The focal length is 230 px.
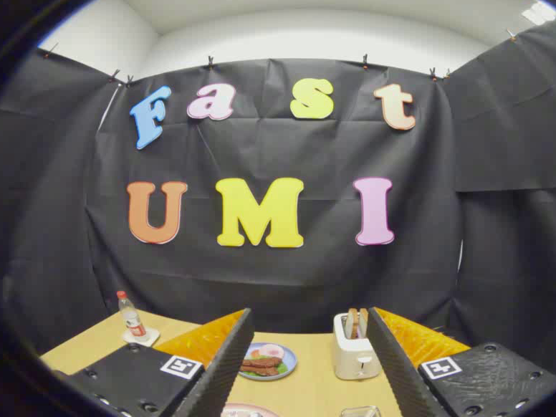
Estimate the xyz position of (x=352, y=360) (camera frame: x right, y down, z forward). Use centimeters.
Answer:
(15.6, 42.0, 41.6)

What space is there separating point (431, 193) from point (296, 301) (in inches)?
30.20

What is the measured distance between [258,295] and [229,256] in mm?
209

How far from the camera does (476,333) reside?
52.8 cm

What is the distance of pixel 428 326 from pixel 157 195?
55.22 inches

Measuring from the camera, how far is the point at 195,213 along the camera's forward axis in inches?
36.21

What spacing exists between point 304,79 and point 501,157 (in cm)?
94.9

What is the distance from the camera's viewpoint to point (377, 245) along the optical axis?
849mm

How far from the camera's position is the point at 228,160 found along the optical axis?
0.928m

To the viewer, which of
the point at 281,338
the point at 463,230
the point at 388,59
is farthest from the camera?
the point at 388,59

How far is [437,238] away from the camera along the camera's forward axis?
0.798 meters

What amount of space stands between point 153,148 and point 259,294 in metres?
0.896

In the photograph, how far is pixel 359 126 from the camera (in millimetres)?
894

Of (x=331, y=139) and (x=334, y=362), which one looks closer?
(x=334, y=362)

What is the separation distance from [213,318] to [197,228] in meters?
0.446

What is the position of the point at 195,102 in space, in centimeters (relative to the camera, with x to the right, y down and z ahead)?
(-42.2, -57.7, 95.9)

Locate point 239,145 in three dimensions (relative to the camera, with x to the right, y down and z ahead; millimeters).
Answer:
(-168, -301, 928)

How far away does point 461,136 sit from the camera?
754mm

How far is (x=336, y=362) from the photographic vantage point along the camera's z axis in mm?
492

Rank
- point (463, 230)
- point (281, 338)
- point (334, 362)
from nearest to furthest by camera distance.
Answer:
point (334, 362) → point (281, 338) → point (463, 230)

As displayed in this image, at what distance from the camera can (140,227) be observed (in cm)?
92.3

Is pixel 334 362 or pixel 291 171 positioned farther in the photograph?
pixel 291 171

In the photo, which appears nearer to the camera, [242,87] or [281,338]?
[281,338]
